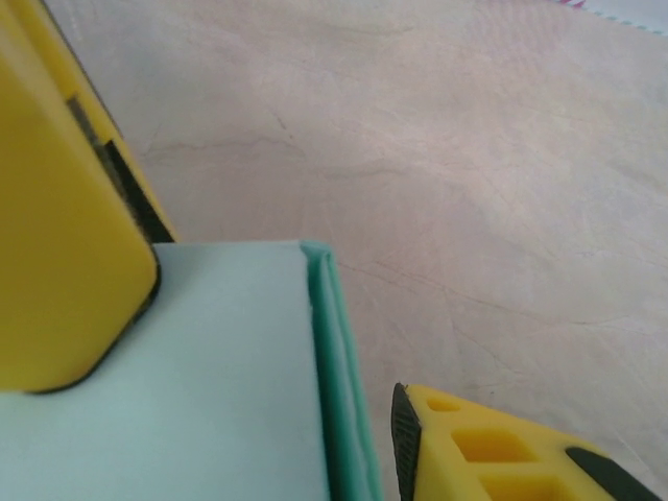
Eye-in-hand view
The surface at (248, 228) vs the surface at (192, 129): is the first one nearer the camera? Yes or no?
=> Yes.
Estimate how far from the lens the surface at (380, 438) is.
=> Around 13.1 cm.
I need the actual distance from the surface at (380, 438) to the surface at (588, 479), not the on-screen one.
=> Around 8.5 cm.
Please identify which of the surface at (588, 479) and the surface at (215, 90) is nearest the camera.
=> The surface at (588, 479).
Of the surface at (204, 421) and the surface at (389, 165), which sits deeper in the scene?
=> The surface at (389, 165).
